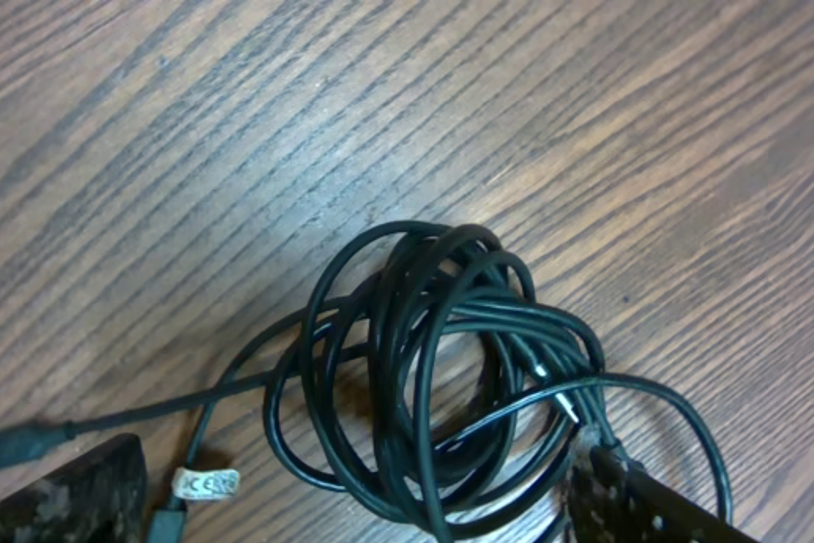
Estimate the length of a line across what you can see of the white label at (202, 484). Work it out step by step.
Real size: about 2.2 cm
Endpoints: (172, 484), (238, 484)
Size in pixels = 238 - 172 = 66 px
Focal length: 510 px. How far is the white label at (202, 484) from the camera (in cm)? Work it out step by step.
Distance from the camera = focal length * real size / size in pixels = 510 * 2.2 / 66 = 17.0 cm
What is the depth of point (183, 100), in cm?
17.6
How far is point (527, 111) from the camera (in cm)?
19.1
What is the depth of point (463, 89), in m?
0.19
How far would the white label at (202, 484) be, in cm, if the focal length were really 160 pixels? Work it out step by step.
Distance from the camera = focal length * real size / size in pixels = 160 * 2.2 / 66 = 5.3 cm
